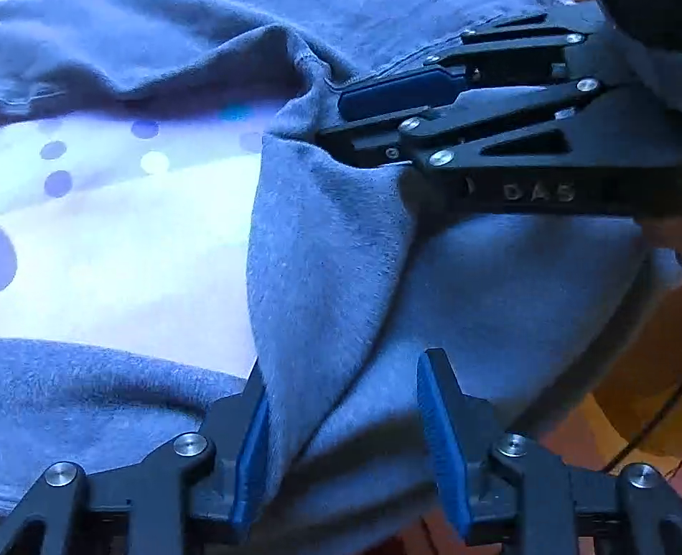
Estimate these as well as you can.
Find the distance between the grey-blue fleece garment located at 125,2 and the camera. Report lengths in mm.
205 millimeters.

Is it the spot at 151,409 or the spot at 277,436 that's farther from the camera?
The spot at 151,409.

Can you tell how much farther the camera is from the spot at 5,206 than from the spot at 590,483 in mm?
91 millimeters.

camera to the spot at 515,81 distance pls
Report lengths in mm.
136 millimeters.

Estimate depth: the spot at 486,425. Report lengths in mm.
87 millimeters.

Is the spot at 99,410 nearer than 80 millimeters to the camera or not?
No.

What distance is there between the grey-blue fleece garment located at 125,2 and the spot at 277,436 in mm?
254 millimeters.

